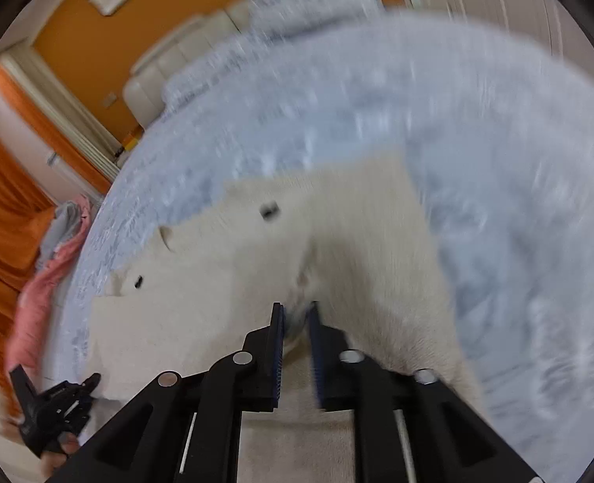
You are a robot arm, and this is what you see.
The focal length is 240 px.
- Is the spot at x=383, y=384 less than 2.8 cm from the camera? (Y/N)
- N
- Is the spot at x=144, y=193 less than 90 cm from the camera? (Y/N)
- Y
- Is the spot at x=404, y=182 less than 50 cm from the camera? (Y/N)
- Y
